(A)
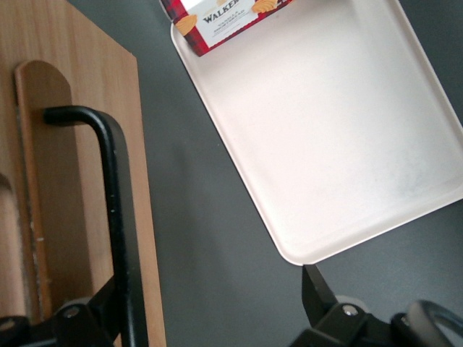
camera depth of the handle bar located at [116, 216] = 118 mm
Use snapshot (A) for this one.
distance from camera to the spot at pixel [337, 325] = 88 mm
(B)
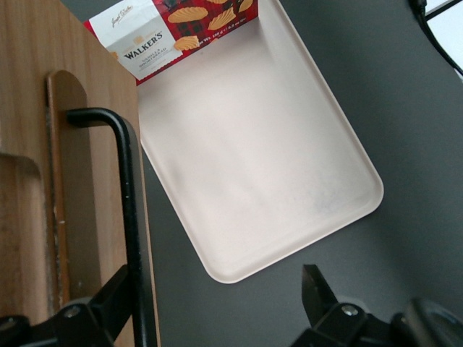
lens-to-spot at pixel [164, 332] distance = 399 mm
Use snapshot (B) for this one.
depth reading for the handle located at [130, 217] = 135 mm
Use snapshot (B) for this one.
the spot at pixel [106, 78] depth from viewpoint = 203 mm
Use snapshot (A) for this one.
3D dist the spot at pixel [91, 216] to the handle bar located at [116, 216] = 51 mm
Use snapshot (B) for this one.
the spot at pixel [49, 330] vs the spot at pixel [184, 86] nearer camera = the spot at pixel [49, 330]
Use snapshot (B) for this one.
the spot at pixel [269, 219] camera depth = 393 mm
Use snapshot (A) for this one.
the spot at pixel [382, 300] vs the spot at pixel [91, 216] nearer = the spot at pixel [91, 216]
